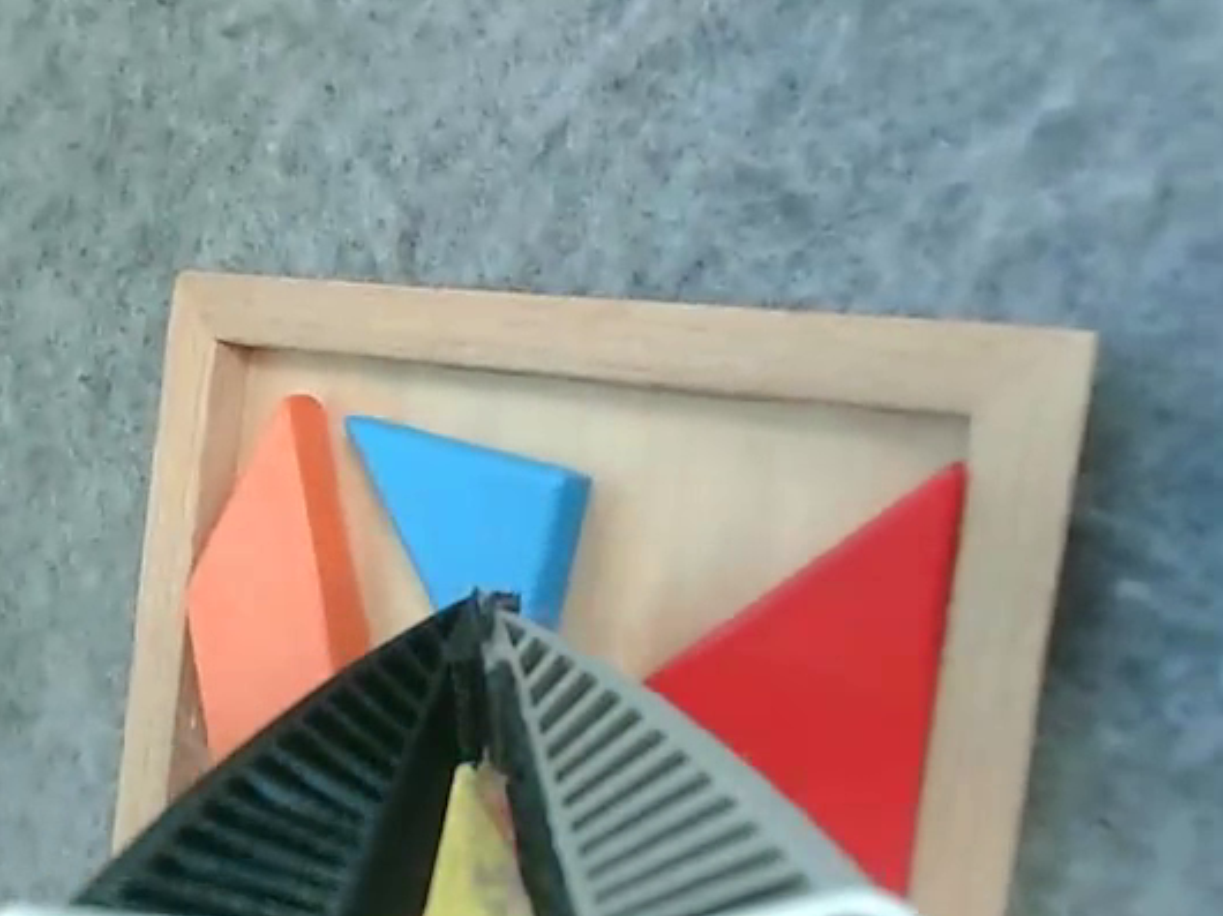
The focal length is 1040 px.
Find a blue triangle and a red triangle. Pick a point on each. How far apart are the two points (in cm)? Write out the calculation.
Blue triangle: pixel (490, 517), depth ≈ 13.0 cm
Red triangle: pixel (813, 684), depth ≈ 11.2 cm
Gap in the image plane ≈ 3.9 cm
Depth gap = 13.0 − 11.2 = 1.8 cm
Total distance = √(gap in the image plane² + depth gap²) = √(3.9² + 1.8²) = 4.3 cm
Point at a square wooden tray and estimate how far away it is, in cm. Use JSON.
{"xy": [739, 434], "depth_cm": 12.3}
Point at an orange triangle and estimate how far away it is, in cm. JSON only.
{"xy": [278, 621], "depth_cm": 14.5}
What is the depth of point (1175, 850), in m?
0.105
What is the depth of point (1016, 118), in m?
0.112
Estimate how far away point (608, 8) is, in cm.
13.4
